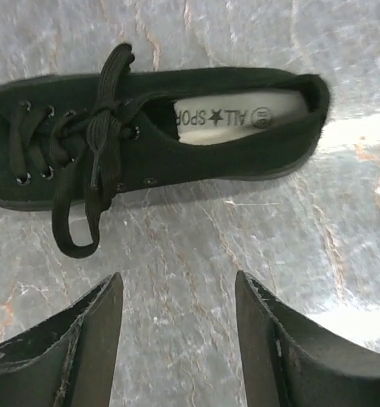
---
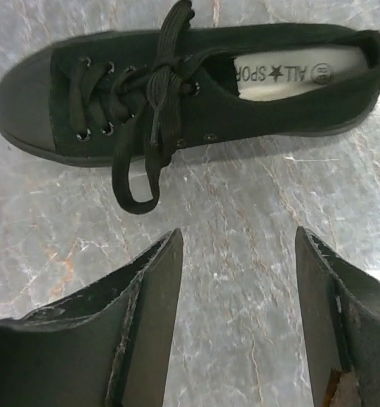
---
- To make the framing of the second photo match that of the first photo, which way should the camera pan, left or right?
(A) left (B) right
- B
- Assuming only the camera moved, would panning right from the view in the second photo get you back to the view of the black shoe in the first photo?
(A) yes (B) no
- A
